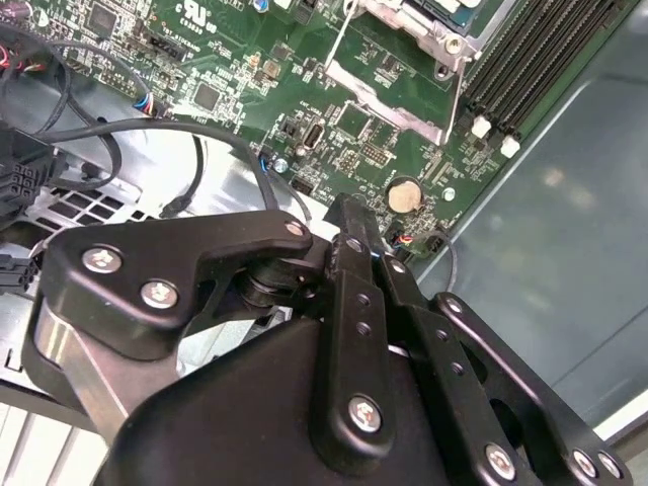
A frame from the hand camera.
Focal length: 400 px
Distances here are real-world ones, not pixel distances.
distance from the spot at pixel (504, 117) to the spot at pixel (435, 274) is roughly 99 millimetres
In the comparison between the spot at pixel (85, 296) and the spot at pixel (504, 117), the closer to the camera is the spot at pixel (85, 296).
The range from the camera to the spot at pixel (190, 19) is 197 millimetres.
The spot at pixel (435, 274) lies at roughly 251 millimetres from the camera.
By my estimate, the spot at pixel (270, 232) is 107 millimetres from the camera.
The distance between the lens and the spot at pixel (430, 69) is 210 millimetres.
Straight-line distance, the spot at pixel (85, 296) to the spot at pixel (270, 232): 51 millimetres.
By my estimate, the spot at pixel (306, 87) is 213 millimetres from the camera.
